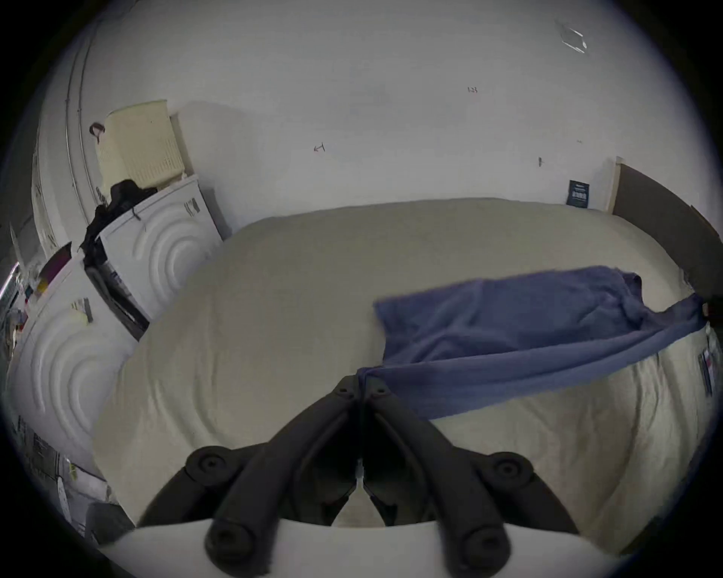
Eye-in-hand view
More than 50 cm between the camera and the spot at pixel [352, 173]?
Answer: yes
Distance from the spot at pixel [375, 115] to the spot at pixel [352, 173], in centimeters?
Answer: 26.4 cm
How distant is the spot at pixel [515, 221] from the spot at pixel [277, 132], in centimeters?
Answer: 97.2 cm
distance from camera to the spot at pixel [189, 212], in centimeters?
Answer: 70.5 cm
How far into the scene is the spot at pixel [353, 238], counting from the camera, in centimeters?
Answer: 58.2 cm
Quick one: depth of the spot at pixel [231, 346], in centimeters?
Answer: 33.4 cm
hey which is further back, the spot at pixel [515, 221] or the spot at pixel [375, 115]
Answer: the spot at pixel [375, 115]
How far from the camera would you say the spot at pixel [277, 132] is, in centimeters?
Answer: 69.7 cm
